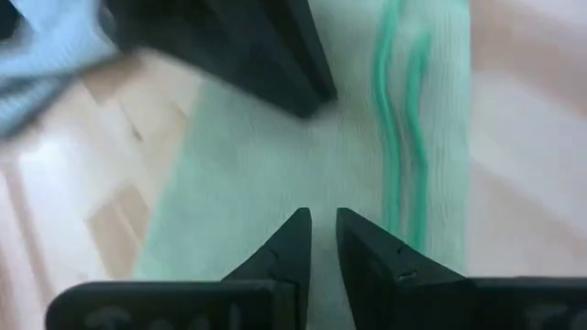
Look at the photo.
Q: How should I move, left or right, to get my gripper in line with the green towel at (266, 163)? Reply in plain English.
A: The answer is left.
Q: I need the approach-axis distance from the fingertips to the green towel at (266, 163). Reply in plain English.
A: 5.8 cm from the fingertips.
